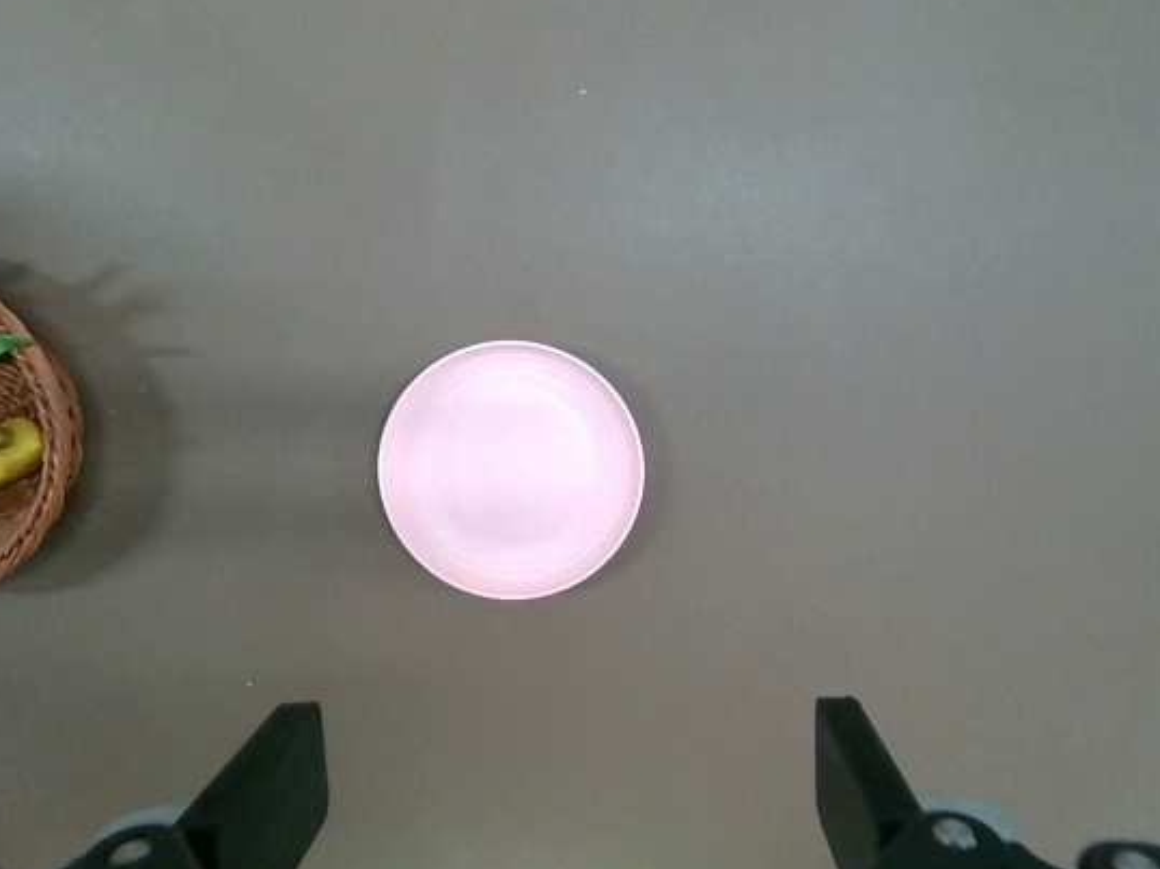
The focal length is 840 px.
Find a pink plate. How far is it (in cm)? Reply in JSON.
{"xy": [509, 466], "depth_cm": 63.9}
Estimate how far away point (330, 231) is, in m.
0.616
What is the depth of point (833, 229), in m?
0.629
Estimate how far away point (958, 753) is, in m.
0.697
